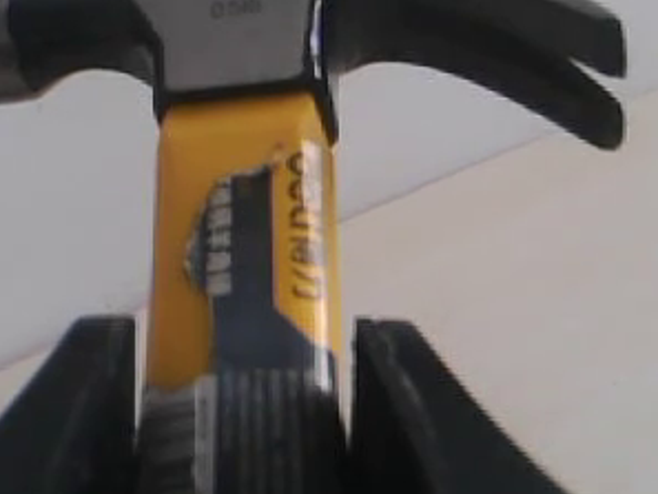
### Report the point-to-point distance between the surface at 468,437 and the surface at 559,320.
46.9 cm

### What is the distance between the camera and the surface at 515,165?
66.2 cm

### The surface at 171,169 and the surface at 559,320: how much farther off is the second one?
43.9 cm

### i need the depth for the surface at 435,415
9.7 cm

